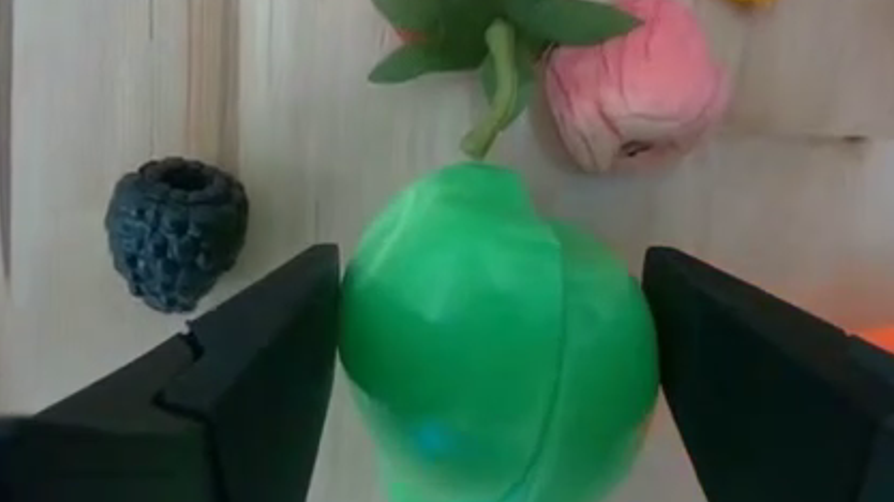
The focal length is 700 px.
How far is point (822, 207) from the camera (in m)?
0.130
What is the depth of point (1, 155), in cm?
12.9
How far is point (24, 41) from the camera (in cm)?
12.9
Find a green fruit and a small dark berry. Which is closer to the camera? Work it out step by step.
Green fruit: pixel (496, 316), depth ≈ 8.3 cm
Small dark berry: pixel (176, 219), depth ≈ 11.0 cm
Depths: 8.3 < 11.0
Answer: green fruit
